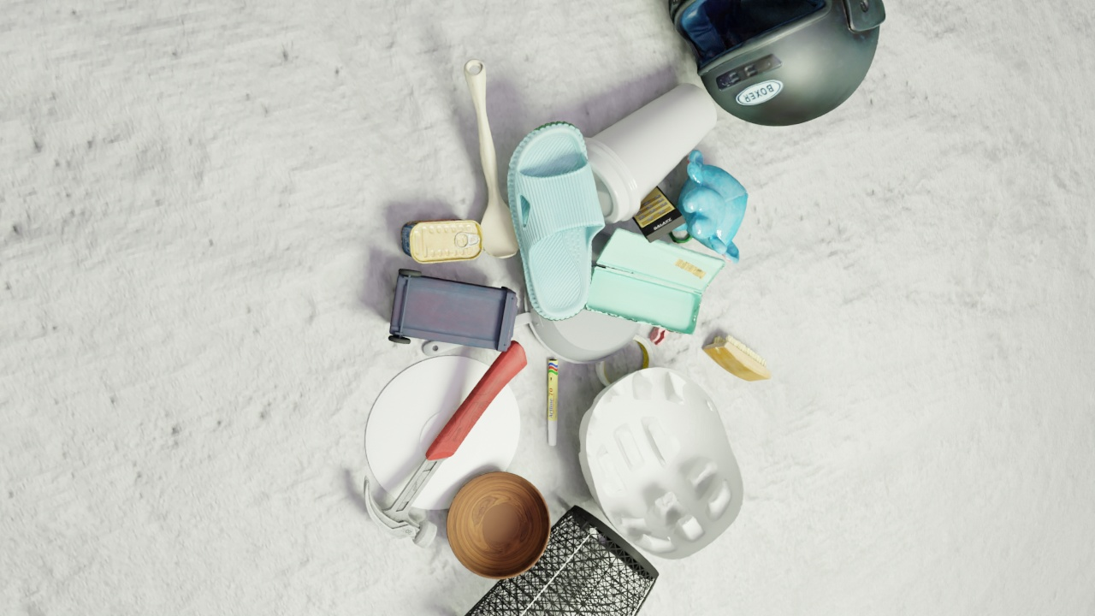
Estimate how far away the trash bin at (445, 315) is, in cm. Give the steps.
Edges: (393, 303), (514, 326)
Real size parallel to the image plane: about 16.4 cm
Apparent size = sqrt((514 - 393)^2 + (326 - 303)^2) = 123 px
Focal length: about 780 px
Distance from the camera = focal length * real size / apparent size = 780 * 16.4 / 123 = 104.0 cm
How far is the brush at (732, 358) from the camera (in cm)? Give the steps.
Edges: (712, 340), (768, 379)
Real size parallel to the image plane: about 11.2 cm
Apparent size = sqrt((768 - 712)^2 + (379 - 340)^2) = 68 px
Distance from the camera = focal length * real size / apparent size = 780 * 11.2 / 68 = 128.5 cm
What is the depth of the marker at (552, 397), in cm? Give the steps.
Edges: (552, 358), (552, 446)
Real size parallel to the image plane: about 13.2 cm
Apparent size = 446 - 358 = 88 px
Distance from the camera = focal length * real size / apparent size = 780 * 13.2 / 88 = 117.0 cm
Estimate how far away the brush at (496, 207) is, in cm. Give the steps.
Edges: (466, 62), (502, 259)
Real size parallel to the image plane: about 26.2 cm
Apparent size = sqrt((502 - 466)^2 + (259 - 62)^2) = 200 px
Distance from the camera = focal length * real size / apparent size = 780 * 26.2 / 200 = 102.2 cm
